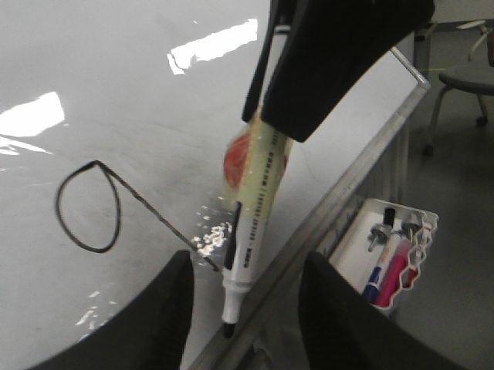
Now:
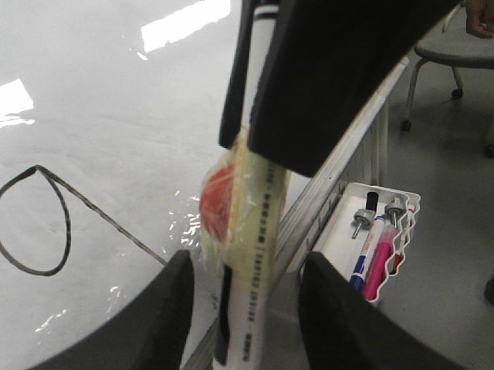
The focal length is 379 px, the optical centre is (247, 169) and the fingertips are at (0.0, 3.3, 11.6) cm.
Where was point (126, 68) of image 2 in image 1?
[170, 82]
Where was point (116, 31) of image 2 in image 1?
[163, 50]
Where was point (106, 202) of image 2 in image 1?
[151, 195]
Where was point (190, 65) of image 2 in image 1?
[224, 80]
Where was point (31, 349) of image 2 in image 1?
[83, 312]
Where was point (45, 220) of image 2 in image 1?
[100, 206]
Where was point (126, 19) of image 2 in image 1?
[170, 39]
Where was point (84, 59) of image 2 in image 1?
[135, 73]
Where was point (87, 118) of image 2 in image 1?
[138, 123]
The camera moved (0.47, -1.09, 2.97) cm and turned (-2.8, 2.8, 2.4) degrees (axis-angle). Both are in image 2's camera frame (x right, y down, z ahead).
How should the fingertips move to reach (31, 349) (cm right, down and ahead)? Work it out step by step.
Same point in image 1: (83, 312)
Lens distortion: small
With the camera's turn undone = (83, 312) rotated by (2.8, -2.8, -2.4) degrees = (70, 301)
Shift in y = 301 − 349 = -48 px
Pixels from centre = 301 − 169 = 132 px
Depth = (focal length × move down − pixels from centre × move ahead) ÷ shift = (379 × (-1.09) − 132 × 2.97) ÷ (-48) = (-413.11 − 392.04) ÷ (-48) = -805.15 ÷ (-48) = 16.8 cm
Right of the camera = (x − centre x) × depth ÷ focal length = (31 − 247) × 16.8 ÷ 379 = -9.6 cm
Down from the camera = (y − centre y) × depth ÷ focal length = (349 − 169) × 16.8 ÷ 379 = 8.0 cm
Offset = (right, down, depth) − fingertips = (-9.6, 8.0, 16.8) − (0.0, 3.3, 11.6) = (-9.6, 4.7, 5.2) cm
Between the fingers? no
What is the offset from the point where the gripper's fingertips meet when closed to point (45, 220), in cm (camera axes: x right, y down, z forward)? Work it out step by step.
Same point in image 1: (100, 206)
Lens distortion: small
With the camera's turn undone = (100, 206) rotated by (2.8, -2.8, -2.4) degrees = (80, 195)
Shift in x = 80 − 45 = 35 px
Pixels from centre = 80 − 247 = -167 px
Depth = (focal length × move right − pixels from centre × move ahead) ÷ shift = (379 × 0.47 − (-167) × 2.97) ÷ 35 = (178.13 − (-495.99)) ÷ 35 = 674.12 ÷ 35 = 19.3 cm
Right of the camera = (x − centre x) × depth ÷ focal length = (45 − 247) × 19.3 ÷ 379 = -10.3 cm
Down from the camera = (y − centre y) × depth ÷ focal length = (220 − 169) × 19.3 ÷ 379 = 2.6 cm
Offset = (right, down, depth) − fingertips = (-10.3, 2.6, 19.3) − (0.0, 3.3, 11.6) = (-10.3, -0.7, 7.7) cm
Between the fingers? no
